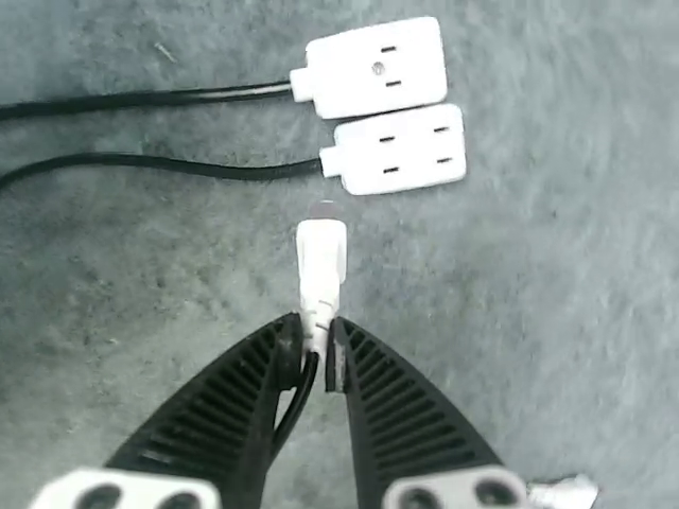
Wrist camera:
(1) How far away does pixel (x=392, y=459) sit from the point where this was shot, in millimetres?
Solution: Estimated at 84 mm.
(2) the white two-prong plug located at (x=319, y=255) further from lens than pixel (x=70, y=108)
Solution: No
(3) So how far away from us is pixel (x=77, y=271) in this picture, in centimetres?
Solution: Maybe 19.5 cm.
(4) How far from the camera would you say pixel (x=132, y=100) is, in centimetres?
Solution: 18.1 cm, roughly.
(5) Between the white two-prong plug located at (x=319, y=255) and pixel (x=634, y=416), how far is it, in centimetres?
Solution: ~24.0 cm
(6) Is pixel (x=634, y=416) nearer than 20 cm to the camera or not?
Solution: No
